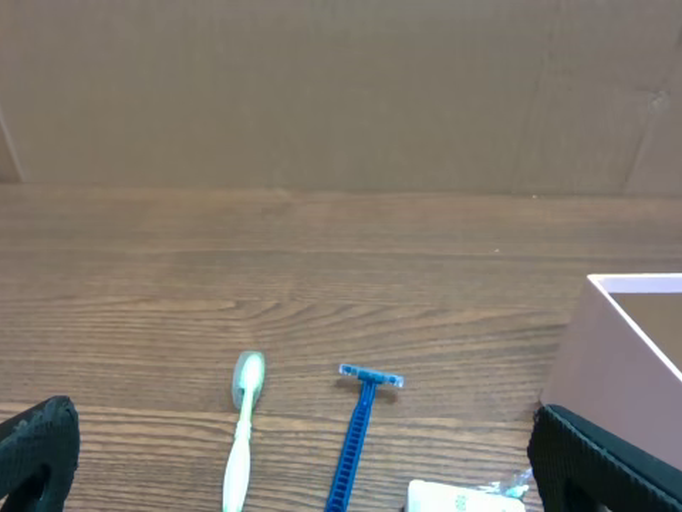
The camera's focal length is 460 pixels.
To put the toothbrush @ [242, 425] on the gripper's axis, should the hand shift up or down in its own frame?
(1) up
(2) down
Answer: 2
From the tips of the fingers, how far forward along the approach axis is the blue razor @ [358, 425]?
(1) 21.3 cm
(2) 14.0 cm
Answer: 2
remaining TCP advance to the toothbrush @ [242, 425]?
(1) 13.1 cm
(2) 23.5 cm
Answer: 1
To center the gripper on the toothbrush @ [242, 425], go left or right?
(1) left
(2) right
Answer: 1
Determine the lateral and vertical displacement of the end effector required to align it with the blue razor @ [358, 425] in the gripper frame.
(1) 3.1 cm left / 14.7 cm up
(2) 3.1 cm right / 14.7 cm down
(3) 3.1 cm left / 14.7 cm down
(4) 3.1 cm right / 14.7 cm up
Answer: 2
